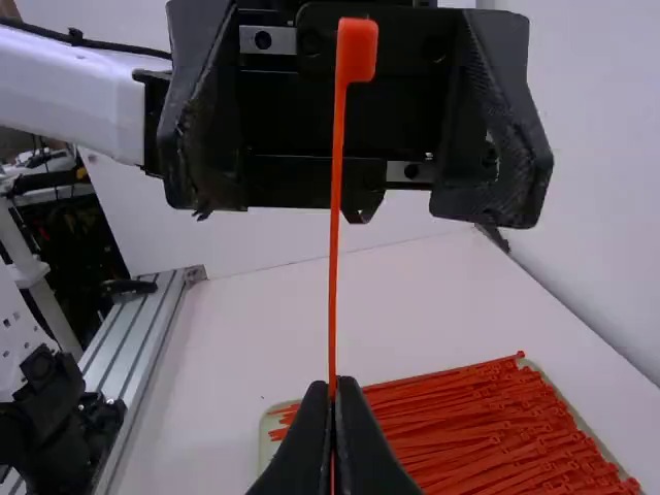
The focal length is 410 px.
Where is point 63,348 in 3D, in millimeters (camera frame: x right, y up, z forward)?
(-799, -286, 1194)

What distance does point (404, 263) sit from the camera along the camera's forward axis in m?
0.83

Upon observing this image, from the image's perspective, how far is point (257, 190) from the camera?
151 millimetres

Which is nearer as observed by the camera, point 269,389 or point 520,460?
point 520,460

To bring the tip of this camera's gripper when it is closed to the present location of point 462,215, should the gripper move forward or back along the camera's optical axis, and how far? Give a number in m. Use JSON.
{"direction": "forward", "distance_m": 0.029}

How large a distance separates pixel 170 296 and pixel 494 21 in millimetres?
764

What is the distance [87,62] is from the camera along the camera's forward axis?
0.22m

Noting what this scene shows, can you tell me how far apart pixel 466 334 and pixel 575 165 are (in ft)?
1.00

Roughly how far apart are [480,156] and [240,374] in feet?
1.83

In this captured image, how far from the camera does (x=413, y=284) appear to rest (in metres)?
0.76

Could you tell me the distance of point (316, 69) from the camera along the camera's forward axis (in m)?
0.13

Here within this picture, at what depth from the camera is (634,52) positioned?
48.3 cm

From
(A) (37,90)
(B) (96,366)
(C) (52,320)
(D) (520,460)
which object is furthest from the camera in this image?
(C) (52,320)

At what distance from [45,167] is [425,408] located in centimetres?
170.3

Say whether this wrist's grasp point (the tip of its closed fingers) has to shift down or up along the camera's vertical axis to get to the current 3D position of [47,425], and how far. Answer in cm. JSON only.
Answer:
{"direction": "down", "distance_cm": 12.5}

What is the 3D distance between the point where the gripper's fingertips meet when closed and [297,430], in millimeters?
28

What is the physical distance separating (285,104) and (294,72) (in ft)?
0.04

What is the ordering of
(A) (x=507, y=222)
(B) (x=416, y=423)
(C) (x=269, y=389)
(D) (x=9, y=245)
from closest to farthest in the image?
(A) (x=507, y=222), (B) (x=416, y=423), (C) (x=269, y=389), (D) (x=9, y=245)

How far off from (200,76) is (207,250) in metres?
0.81

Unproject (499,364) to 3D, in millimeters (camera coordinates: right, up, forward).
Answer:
(227, -152, 543)

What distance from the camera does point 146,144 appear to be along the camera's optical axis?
0.738ft

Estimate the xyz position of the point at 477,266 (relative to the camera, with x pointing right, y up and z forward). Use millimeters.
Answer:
(286, -28, 789)

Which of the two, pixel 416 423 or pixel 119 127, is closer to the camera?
pixel 119 127

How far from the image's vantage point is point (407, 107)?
0.477 feet

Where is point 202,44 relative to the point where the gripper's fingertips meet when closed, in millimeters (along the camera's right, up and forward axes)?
(-33, 86, 4)

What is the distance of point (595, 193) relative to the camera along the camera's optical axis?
1.897 ft

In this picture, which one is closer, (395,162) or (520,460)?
(395,162)
